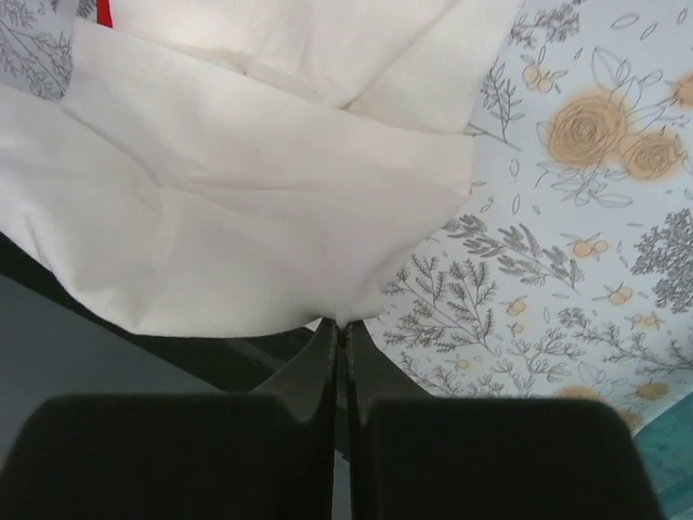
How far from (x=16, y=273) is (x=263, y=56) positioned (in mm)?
334

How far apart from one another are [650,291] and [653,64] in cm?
14.6

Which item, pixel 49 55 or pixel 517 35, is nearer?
pixel 517 35

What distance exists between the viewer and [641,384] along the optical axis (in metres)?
0.324

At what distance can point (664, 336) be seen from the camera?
0.988 feet

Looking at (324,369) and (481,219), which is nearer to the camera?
(324,369)

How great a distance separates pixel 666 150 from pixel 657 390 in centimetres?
18.9

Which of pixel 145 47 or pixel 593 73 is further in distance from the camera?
pixel 145 47

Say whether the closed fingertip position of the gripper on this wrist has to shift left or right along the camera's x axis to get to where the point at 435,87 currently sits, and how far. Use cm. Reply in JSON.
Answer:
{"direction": "right", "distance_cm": 5.4}

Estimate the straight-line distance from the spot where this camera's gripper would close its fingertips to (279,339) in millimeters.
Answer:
239

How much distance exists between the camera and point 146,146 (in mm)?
255

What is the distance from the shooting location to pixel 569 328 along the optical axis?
314 millimetres

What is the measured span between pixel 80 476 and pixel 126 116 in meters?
0.279

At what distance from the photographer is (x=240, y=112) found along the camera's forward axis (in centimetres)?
25.5

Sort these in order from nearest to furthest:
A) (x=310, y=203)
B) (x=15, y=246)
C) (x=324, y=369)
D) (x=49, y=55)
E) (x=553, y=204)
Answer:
(x=324, y=369), (x=310, y=203), (x=553, y=204), (x=49, y=55), (x=15, y=246)

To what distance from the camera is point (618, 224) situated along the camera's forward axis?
0.271 meters

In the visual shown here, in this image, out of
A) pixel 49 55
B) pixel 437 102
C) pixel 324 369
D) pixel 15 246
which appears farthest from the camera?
pixel 15 246

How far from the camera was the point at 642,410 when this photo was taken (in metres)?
0.335

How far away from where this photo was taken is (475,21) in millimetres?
232

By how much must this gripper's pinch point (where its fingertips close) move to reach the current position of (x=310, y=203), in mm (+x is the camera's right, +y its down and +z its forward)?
(-18, -52, 78)

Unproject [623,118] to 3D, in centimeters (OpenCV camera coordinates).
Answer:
(15.9, -8.4, 24.3)

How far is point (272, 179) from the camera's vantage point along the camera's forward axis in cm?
24.2

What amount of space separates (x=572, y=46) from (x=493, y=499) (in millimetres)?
269

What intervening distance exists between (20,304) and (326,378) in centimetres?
47.1

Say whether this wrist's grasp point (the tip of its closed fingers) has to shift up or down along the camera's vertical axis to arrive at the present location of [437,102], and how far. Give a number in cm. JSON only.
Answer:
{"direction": "up", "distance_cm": 11.6}

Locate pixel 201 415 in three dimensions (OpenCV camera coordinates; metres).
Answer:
(-0.011, 0.012, 0.033)

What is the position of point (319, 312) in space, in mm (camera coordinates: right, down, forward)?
(-10, 17, 156)
